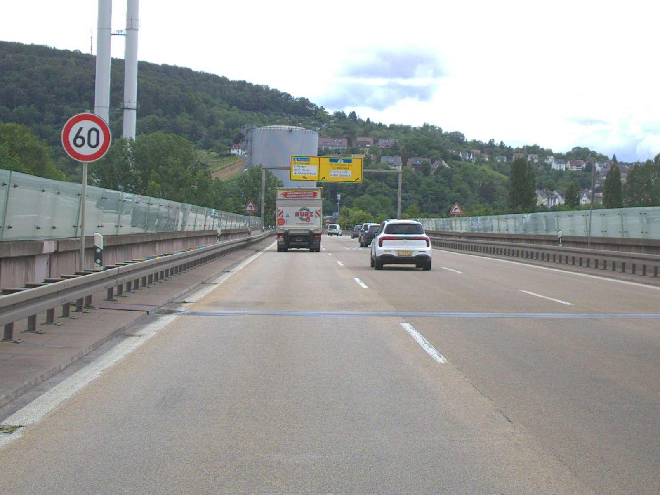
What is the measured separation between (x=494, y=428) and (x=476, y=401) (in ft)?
4.96

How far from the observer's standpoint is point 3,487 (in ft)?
26.6

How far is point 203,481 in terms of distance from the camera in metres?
8.41

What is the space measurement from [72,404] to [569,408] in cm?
421

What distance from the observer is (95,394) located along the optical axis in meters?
12.5

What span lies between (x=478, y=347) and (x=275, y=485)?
9699 millimetres

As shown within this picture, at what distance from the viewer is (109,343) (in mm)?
17152

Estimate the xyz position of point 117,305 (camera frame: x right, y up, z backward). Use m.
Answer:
(-3.49, -0.95, -23.20)

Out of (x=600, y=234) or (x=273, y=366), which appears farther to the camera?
(x=600, y=234)

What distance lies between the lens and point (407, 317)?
2284 cm

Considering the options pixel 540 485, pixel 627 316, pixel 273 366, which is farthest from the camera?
pixel 627 316

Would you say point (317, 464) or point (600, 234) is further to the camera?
point (600, 234)

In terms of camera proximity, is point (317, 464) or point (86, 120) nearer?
point (317, 464)

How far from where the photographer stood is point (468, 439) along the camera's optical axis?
1024 centimetres

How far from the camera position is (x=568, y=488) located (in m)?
8.43

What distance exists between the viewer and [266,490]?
819cm

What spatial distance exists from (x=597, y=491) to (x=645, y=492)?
27 cm

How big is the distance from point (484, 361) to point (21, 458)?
7746 mm

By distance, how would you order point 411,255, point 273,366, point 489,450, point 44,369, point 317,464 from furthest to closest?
point 411,255 > point 273,366 > point 44,369 > point 489,450 > point 317,464

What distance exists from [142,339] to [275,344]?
73.0 inches

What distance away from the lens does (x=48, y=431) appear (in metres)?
10.4

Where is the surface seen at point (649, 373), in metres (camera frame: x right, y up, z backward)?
(3.33, -1.31, -14.79)

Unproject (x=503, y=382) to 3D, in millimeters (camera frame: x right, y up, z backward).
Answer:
(1695, -1307, -13854)
